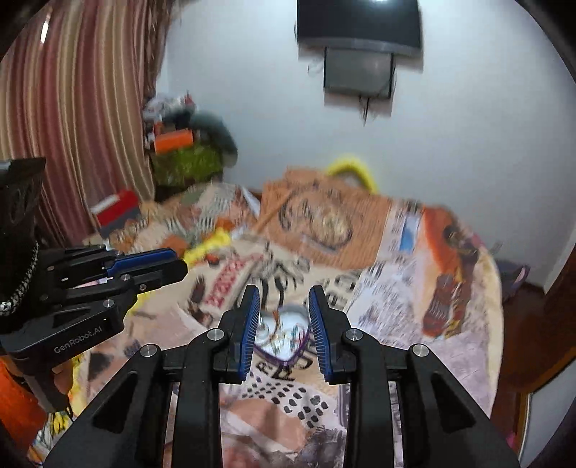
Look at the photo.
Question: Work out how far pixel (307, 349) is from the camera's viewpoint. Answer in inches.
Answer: 12.3 inches

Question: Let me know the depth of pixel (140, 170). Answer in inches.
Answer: 57.2 inches

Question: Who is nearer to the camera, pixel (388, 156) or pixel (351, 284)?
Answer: Pixel (351, 284)

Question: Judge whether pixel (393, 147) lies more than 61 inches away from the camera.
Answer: Nope

